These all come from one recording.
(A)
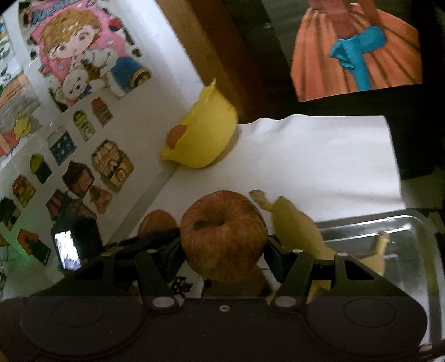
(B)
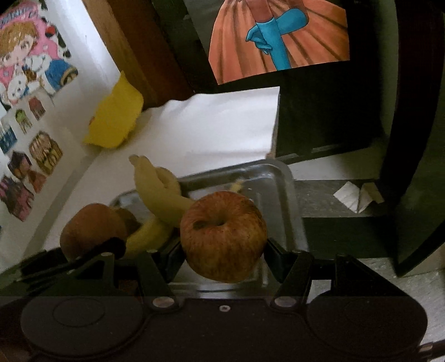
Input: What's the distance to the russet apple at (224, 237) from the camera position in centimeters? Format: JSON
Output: {"answer_cm": 11.1}
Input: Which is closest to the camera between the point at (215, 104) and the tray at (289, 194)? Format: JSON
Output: {"answer": "tray at (289, 194)"}
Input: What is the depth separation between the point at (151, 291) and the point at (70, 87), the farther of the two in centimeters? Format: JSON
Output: {"answer_cm": 35.0}
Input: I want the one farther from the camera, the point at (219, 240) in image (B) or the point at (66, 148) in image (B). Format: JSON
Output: {"answer": "point at (66, 148) in image (B)"}
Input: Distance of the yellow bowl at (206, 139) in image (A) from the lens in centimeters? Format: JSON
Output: {"answer_cm": 38.6}
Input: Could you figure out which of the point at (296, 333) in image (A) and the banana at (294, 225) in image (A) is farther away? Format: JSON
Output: {"answer": "banana at (294, 225) in image (A)"}
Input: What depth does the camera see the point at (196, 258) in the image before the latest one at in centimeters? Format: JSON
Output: {"answer_cm": 11.3}
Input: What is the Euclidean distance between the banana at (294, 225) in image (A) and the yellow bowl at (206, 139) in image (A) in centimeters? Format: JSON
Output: {"answer_cm": 25.7}
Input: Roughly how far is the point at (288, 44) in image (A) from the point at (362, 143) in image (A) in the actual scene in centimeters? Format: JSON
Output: {"answer_cm": 46.2}
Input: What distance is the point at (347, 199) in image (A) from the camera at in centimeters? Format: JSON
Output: {"answer_cm": 26.0}
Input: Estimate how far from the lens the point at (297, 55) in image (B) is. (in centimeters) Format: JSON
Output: {"answer_cm": 64.6}
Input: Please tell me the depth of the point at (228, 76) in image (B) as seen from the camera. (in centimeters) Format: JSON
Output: {"answer_cm": 72.9}
